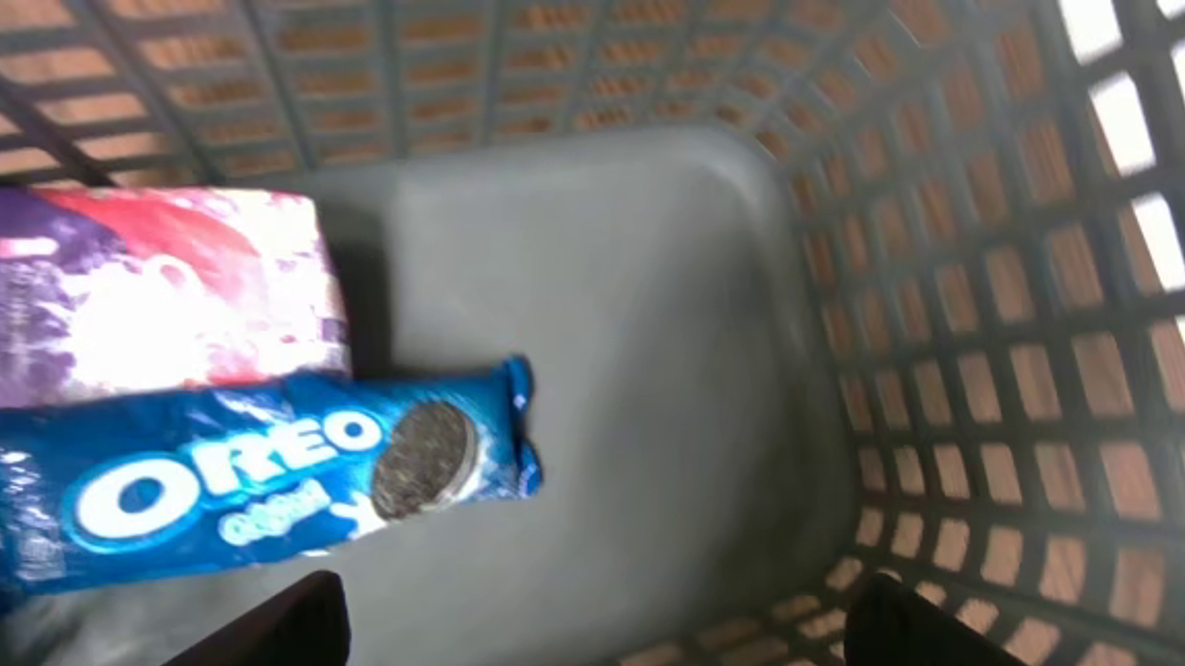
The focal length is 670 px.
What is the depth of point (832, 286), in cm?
31.8
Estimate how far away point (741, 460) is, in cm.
31.9
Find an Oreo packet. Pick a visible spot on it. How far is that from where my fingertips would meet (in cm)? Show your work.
Where the fingertips would meet: pixel (587, 611), depth ≈ 9.5 cm
Oreo packet: pixel (187, 482), depth ≈ 20.3 cm
Forward = object depth - fingertip depth = 20.3 - 9.5 = 10.8 cm
Right of the fingertips ≈ -12.3 cm
Down from the fingertips ≈ 0.0 cm
Straight-line distance = sqrt(forward^2 + right^2 + down^2) = sqrt(10.8^2 + (-12.3)^2 + 0.0^2) = 16.4 cm
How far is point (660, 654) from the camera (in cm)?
28.3
